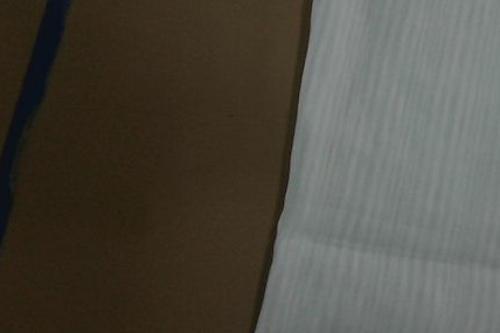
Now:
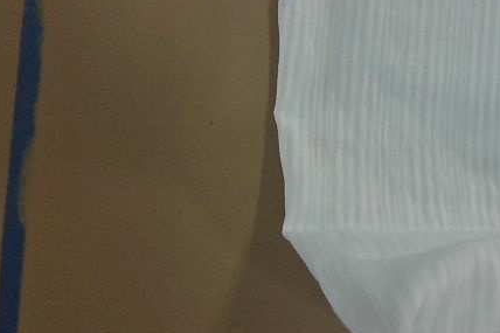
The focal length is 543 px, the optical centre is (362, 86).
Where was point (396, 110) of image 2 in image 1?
[421, 126]
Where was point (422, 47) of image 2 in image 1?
[455, 66]
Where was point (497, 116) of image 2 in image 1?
out of view
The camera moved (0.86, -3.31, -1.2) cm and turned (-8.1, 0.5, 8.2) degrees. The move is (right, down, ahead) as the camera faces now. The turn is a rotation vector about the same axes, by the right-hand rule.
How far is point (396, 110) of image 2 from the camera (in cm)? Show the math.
Same point in image 1: (421, 126)
Lens distortion: small
With the camera's turn undone = (421, 126) rotated by (8.1, -0.5, -8.2) degrees = (416, 41)
Shift in y = 41 - 110 = -69 px
Pixels from centre = 41 - 86 = -45 px
Depth = (focal length * move down - pixels from centre * move ahead) / shift = (543 * (-3.31) - (-45) * (-1.2)) / (-69) = (-1797.33 - 54) / (-69) = -1851.33 / (-69) = 26.8 cm
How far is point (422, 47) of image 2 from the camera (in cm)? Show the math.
Same point in image 1: (455, 66)
Lens distortion: small
With the camera's turn undone = (455, 66) rotated by (8.1, -0.5, -8.2) degrees = (442, -24)
Shift in y = -24 - 47 = -71 px
Pixels from centre = -24 - 86 = -110 px
Depth = (focal length * move down - pixels from centre * move ahead) / shift = (543 * (-3.31) - (-110) * (-1.2)) / (-71) = (-1797.33 - 132) / (-71) = -1929.33 / (-71) = 27.2 cm
